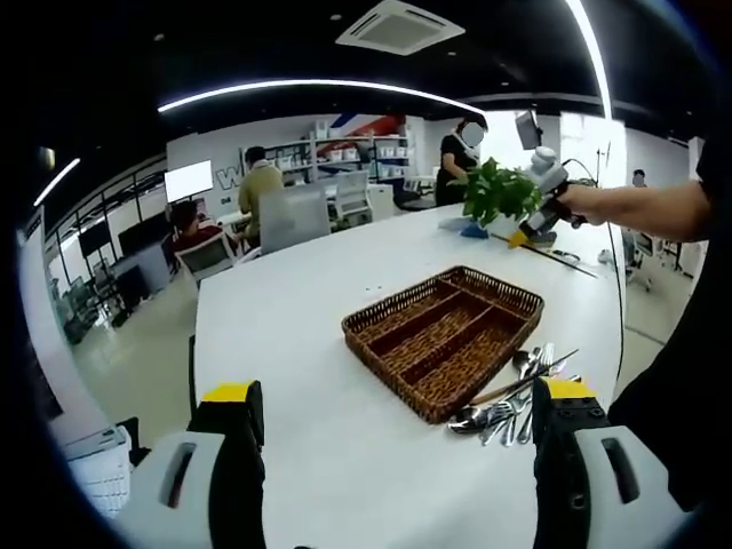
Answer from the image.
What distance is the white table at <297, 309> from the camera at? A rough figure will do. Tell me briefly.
Somewhere near 57 cm.
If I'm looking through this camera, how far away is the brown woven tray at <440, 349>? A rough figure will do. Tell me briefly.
38 cm.
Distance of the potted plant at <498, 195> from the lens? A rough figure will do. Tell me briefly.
76 cm.
